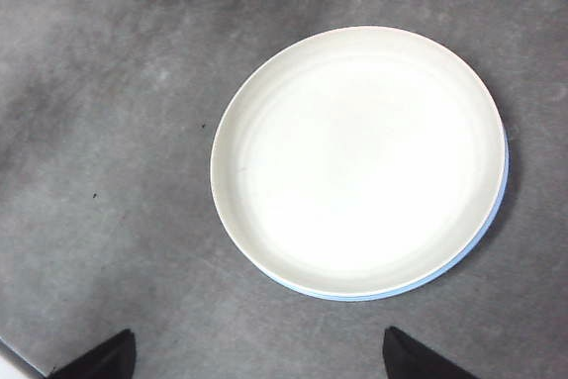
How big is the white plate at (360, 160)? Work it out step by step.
Actual size: about 20.5 cm
Edges: (226, 230), (491, 97)
Apparent size = sqrt((491 - 226)^2 + (230 - 97)^2) = 297 px
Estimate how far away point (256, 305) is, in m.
0.337
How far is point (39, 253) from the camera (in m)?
0.419
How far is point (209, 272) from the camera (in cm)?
35.8
